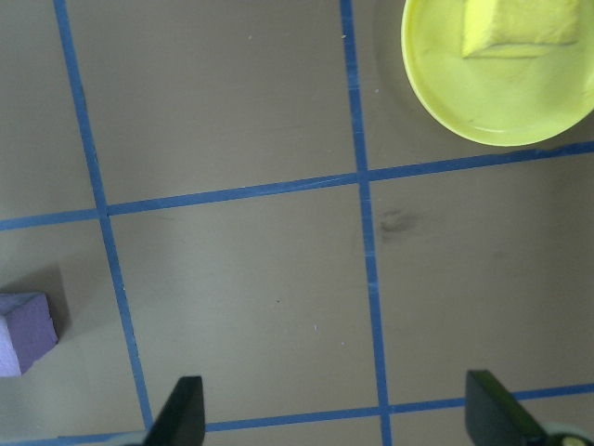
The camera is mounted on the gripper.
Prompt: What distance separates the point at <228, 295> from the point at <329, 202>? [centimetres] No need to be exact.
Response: Roughly 13 cm in a straight line.

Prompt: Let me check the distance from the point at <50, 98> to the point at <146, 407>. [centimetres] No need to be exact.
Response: Roughly 32 cm in a straight line.

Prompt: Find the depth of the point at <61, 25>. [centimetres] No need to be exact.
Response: Its depth is about 37 cm.

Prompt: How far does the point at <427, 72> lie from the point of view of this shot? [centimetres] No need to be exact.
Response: 37 cm, roughly.

